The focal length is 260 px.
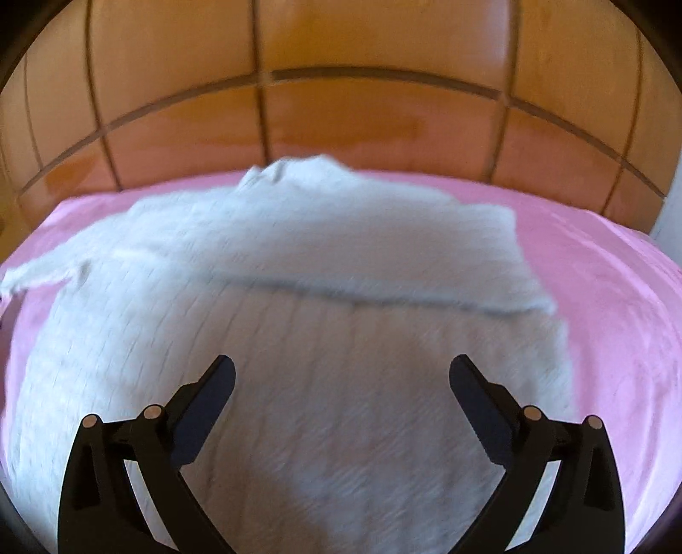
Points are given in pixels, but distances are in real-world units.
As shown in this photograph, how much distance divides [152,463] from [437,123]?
0.458 m

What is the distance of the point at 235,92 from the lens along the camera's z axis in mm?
305

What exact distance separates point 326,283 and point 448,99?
347 mm

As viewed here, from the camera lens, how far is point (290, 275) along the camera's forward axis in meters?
0.186

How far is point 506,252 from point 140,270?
337 mm

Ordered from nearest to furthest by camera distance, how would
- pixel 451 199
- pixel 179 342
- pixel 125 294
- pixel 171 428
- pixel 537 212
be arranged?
pixel 171 428
pixel 179 342
pixel 125 294
pixel 451 199
pixel 537 212

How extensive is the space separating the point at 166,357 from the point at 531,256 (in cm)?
36.0

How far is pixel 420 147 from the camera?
369 mm

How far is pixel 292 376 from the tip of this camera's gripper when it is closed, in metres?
0.030

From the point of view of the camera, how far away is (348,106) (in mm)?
328

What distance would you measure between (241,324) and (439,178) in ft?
1.193

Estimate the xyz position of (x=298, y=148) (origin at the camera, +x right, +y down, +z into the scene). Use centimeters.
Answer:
(-7.0, -21.9, 38.5)

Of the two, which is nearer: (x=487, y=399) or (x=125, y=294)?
(x=487, y=399)

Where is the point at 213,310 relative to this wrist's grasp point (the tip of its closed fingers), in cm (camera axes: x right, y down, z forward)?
(-8.9, -1.9, 3.7)

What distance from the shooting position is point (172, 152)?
0.374 metres

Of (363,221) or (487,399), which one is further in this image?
(363,221)

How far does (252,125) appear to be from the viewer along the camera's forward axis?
351 millimetres

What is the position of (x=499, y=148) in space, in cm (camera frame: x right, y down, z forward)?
(26.8, -23.0, 34.6)

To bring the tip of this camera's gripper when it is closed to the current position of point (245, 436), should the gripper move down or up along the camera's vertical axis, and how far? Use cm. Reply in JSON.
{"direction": "down", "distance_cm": 3.8}

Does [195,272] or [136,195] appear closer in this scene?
[195,272]

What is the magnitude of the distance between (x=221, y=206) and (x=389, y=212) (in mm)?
173

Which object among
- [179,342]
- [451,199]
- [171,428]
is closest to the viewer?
[171,428]

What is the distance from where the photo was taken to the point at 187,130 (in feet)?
1.134

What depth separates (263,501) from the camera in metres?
0.085

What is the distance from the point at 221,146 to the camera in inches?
14.83

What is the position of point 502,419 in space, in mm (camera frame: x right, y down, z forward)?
(51, 43, 64)

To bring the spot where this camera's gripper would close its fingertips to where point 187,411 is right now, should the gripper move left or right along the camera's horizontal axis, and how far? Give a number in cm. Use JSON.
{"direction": "left", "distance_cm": 5.2}
